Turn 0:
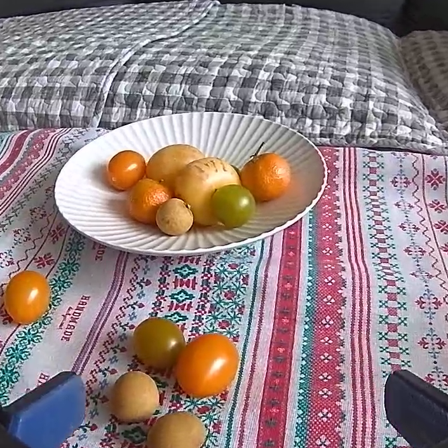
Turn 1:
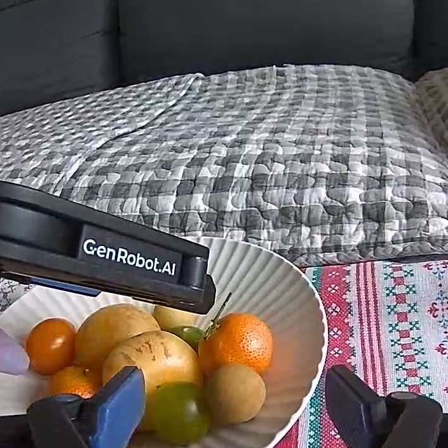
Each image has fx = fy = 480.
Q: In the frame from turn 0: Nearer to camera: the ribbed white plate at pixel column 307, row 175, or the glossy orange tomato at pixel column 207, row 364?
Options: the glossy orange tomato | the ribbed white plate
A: the glossy orange tomato
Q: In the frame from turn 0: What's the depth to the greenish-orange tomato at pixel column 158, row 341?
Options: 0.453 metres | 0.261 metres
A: 0.261 metres
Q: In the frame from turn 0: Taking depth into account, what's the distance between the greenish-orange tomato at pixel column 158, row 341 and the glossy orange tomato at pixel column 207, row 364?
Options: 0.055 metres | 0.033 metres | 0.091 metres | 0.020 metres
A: 0.033 metres
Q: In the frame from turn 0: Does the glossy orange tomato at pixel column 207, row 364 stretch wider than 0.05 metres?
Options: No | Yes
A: No
